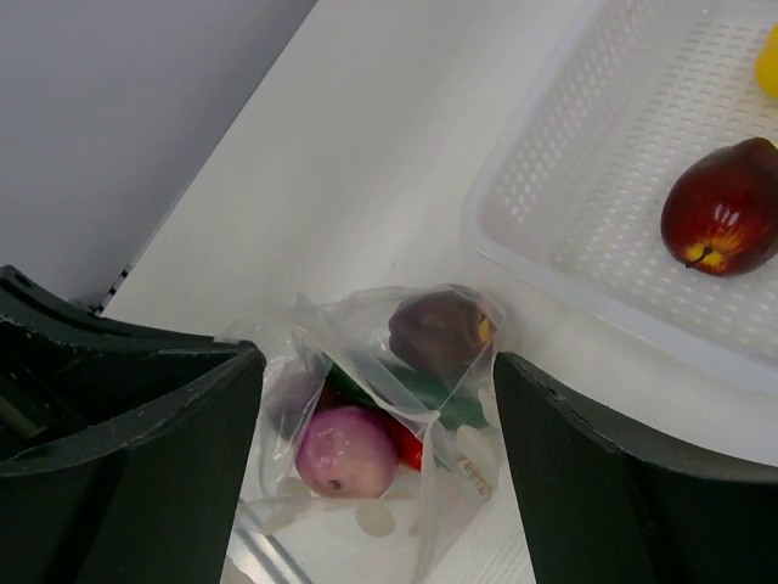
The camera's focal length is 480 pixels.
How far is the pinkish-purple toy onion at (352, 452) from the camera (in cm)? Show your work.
True size ≈ 7.2 cm
Opposite edges: (298, 452), (398, 452)
Size in the image = 398 - 298 = 100 px
Depth = focal length · true size / size in the image = 480 · 7.2 / 100 = 34.6 cm
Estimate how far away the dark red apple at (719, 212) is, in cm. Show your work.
True size ≈ 8.5 cm
Opposite edges: (719, 149), (719, 275)
Size in the image = 275 - 149 = 126 px
Depth = focal length · true size / size in the image = 480 · 8.5 / 126 = 32.4 cm
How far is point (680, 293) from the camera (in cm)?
35.3
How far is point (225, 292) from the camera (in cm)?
55.8
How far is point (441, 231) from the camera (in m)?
0.461
